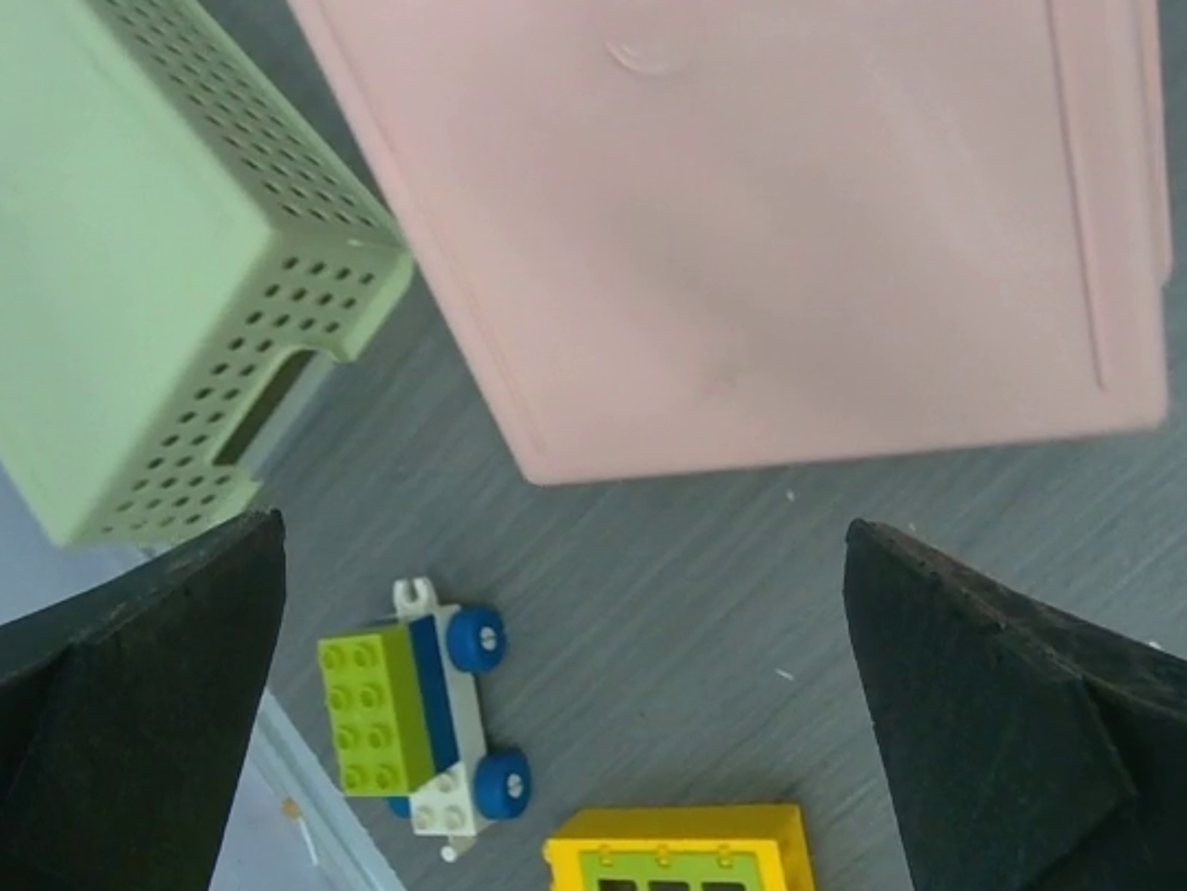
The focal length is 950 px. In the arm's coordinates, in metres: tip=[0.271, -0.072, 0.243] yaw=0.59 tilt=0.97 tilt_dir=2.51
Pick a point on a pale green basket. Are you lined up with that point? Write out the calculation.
Pale green basket: pixel (128, 238)
Spot straight below the gripper: (848, 472)
Error right in the image ≈ -0.277 m
Error up in the image ≈ 0.097 m
Image right, in the arm's axes = (cos(yaw), sin(yaw)) = (cos(0.59), sin(0.59)) = (0.831, 0.556)
Image up, in the arm's axes = (-sin(yaw), cos(yaw)) = (-0.556, 0.831)
Move = error right × image right + error up × image up = -0.277 × (0.831, 0.556) + 0.097 × (-0.556, 0.831) = (-0.284, -0.073) m
Goal = tip + move = (0.271, -0.072) + (-0.284, -0.073) = (-0.013, -0.145) m
Distance to move = √((-0.284)² + (-0.073)²) = 0.293 m
Lined up (within 0.02 m)? 0.293 ≥ 0.02, so no
